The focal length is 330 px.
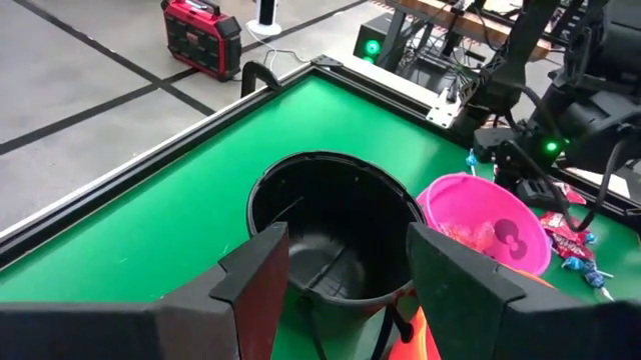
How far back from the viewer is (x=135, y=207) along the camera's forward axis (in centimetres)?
42.7

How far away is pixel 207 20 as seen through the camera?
2.034 metres

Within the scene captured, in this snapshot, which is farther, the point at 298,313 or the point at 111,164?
the point at 111,164

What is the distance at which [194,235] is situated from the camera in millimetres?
417

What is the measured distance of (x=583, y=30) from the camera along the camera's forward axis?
0.368m

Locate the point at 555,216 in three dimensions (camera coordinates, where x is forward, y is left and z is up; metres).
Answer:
(0.555, -0.402, -0.058)

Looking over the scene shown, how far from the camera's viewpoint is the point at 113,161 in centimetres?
157.3

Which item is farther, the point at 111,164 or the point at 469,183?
the point at 111,164

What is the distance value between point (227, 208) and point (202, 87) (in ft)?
6.354

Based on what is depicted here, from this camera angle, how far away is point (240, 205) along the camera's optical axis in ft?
1.525

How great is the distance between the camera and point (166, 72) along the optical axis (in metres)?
2.190

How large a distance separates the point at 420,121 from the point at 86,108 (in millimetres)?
1898

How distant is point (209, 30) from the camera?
2.054 metres

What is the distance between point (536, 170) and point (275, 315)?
45.5cm

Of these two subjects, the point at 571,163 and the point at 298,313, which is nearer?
the point at 298,313

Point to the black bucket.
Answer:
(336, 225)

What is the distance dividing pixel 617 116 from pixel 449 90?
0.498 metres

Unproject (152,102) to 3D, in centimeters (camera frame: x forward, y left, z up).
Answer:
(194.1, 102.2, 48.5)
